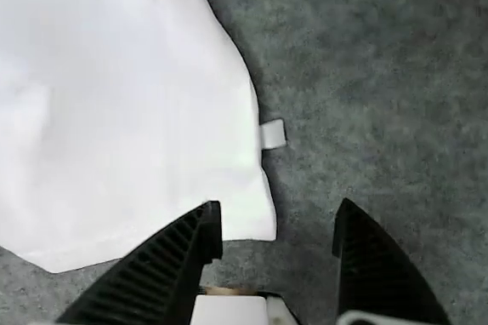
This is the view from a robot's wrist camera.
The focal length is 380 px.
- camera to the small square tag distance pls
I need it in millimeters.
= 209
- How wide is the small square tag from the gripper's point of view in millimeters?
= 14
